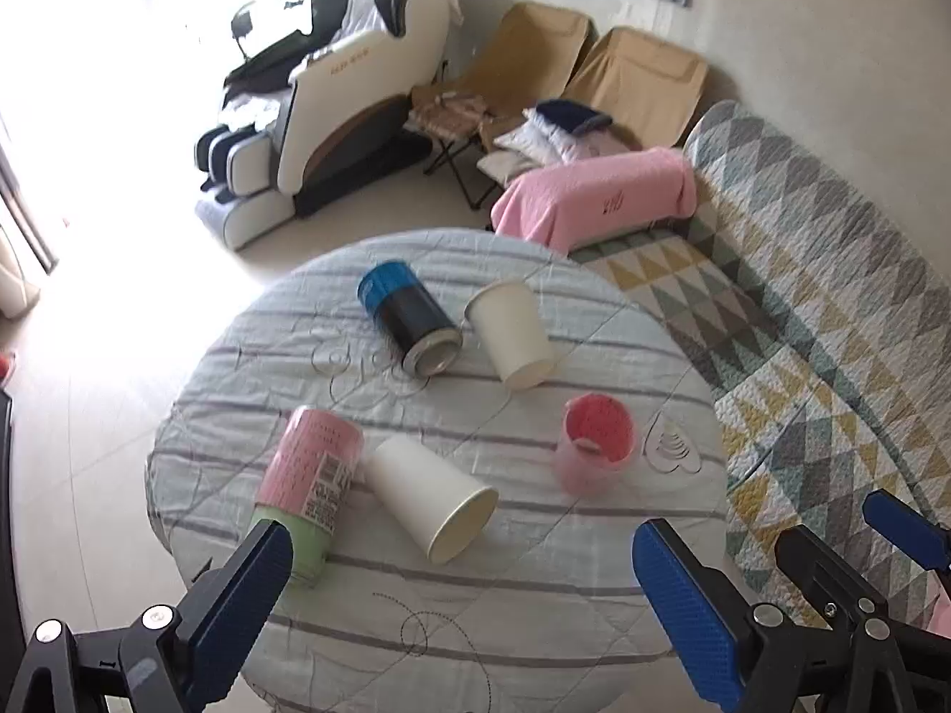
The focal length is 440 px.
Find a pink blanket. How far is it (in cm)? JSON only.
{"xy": [567, 207], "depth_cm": 91.7}
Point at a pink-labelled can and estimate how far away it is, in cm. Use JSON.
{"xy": [307, 479], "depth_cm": 30.8}
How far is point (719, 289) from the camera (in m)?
1.052
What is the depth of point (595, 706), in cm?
28.0
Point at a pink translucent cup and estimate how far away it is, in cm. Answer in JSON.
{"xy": [598, 430], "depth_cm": 35.6}
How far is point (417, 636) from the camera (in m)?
0.303
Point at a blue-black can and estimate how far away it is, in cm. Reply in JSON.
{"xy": [391, 291], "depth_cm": 41.5}
